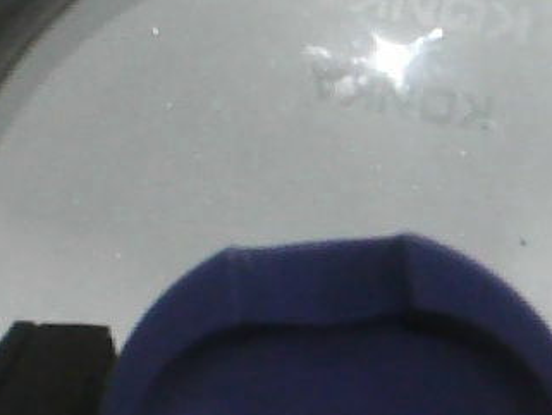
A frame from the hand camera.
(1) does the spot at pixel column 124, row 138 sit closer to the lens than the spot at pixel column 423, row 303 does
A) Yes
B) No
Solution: B
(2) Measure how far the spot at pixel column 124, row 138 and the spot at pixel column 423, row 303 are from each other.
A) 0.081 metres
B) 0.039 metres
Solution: A
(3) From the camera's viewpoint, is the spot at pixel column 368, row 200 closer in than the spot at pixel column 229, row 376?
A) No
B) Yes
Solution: A
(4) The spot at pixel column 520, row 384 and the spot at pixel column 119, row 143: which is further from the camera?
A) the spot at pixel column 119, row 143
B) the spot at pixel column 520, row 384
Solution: A
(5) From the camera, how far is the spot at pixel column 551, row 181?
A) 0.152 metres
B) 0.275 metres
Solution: A
